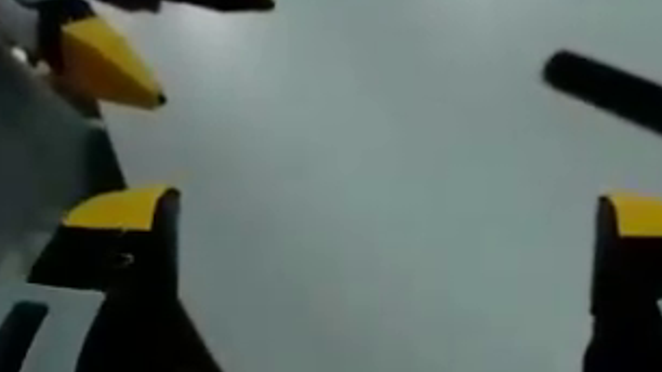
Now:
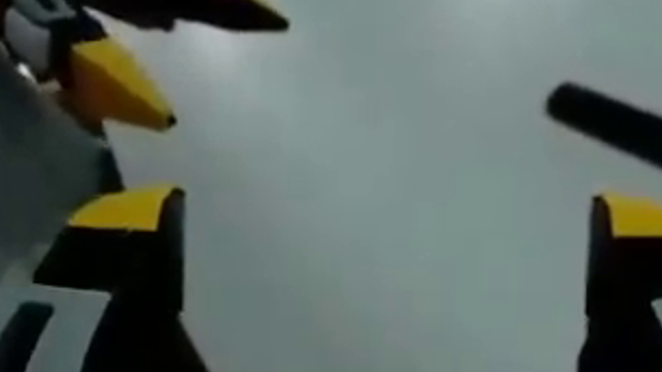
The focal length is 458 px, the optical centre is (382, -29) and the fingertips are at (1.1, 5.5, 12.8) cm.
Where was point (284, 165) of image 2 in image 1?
[278, 141]
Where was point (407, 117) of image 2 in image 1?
[402, 90]
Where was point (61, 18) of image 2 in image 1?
out of view
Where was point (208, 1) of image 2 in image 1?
out of view
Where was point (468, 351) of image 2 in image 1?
[470, 329]
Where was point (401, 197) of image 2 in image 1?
[397, 171]
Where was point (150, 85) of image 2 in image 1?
[140, 64]
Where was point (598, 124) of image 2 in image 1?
[595, 90]
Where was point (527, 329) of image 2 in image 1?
[529, 304]
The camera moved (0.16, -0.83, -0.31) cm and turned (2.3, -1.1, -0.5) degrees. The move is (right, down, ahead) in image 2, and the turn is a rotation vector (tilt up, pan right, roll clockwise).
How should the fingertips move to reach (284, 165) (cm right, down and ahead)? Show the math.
In image 1: (278, 141)
Lens distortion: too large to triangulate
Depth by eye ≈ 29.3 cm
Right of the camera ≈ -6.8 cm
Down from the camera ≈ 13.5 cm
From the fingertips = (right, down, depth) − fingertips = (-6.8, 13.5, 29.3) − (1.1, 5.5, 12.8) = (-7.9, 8.0, 16.5) cm
Would closing now pinch that exact spot? no
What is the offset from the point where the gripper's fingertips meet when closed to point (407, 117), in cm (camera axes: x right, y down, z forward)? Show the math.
In image 1: (402, 90)
Lens distortion: small
With the camera's turn undone = (402, 90) rotated by (-2.3, 1.1, 0.5) degrees = (410, 110)
Shift in y = 110 − 117 = -7 px, too small to triangulate
Depth by eye ≈ 33.6 cm
Right of the camera ≈ 2.0 cm
Down from the camera ≈ 11.2 cm
From the fingertips = (right, down, depth) − fingertips = (2.0, 11.2, 33.6) − (1.1, 5.5, 12.8) = (0.9, 5.7, 20.8) cm
Would closing now pinch that exact spot? no
